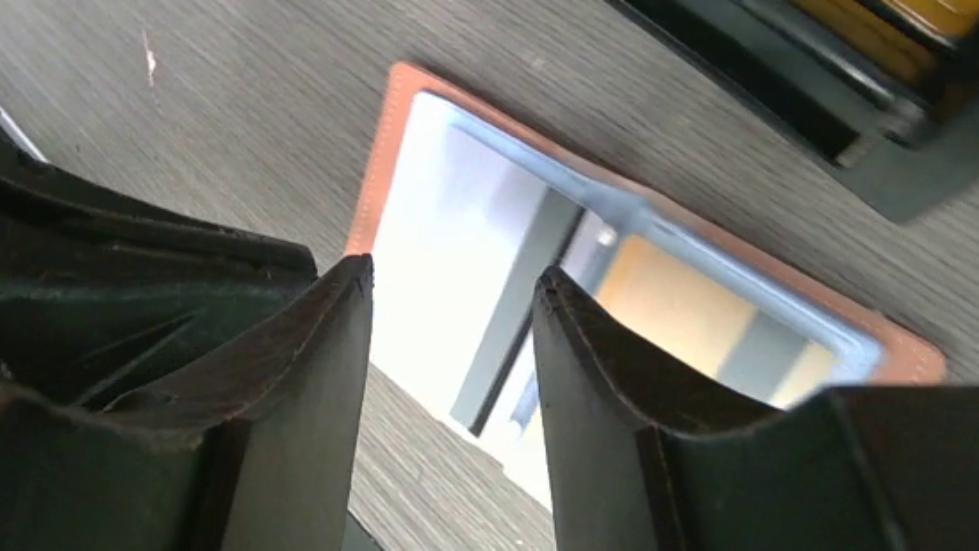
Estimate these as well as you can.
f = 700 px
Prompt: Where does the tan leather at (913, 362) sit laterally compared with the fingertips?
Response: Right 10.1cm.

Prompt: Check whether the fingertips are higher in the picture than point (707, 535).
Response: Yes.

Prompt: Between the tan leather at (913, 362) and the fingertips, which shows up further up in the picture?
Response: The fingertips.

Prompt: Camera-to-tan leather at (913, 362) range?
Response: 15.0cm.

